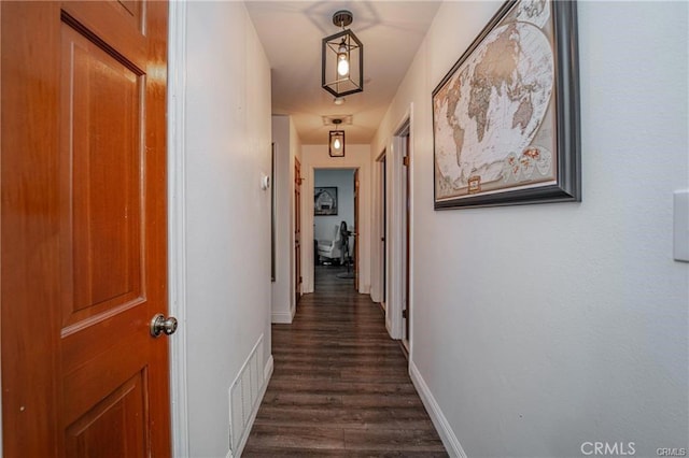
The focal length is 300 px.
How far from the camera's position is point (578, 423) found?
808 mm

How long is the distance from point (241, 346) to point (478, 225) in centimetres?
137

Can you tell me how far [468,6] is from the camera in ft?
4.66

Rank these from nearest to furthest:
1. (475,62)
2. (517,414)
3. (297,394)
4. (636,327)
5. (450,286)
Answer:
(636,327) < (517,414) < (475,62) < (450,286) < (297,394)

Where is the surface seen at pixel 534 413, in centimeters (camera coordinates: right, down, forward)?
(61, 59, 97)

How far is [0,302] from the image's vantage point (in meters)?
0.49

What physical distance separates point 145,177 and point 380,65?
7.07ft

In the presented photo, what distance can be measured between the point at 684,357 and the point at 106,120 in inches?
52.0

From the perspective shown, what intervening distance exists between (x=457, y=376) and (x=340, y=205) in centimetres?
694

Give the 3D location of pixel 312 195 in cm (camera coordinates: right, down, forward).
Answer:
(-52, -55, 495)

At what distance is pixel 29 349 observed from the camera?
528 mm

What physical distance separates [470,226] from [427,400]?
123cm

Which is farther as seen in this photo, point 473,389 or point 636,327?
point 473,389

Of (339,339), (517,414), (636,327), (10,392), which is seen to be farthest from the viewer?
(339,339)

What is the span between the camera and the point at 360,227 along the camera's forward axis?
16.7 feet

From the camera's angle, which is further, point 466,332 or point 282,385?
point 282,385

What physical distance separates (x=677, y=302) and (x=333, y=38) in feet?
5.80

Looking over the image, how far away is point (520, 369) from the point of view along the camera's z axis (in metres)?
1.04

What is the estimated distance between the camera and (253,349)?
1.90 metres

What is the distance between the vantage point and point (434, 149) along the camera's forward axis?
1.81 m

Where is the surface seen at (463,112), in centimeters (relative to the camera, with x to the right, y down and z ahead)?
(55, -54, 141)

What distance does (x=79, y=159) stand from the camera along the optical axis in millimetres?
646

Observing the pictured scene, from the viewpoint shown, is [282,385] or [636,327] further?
[282,385]
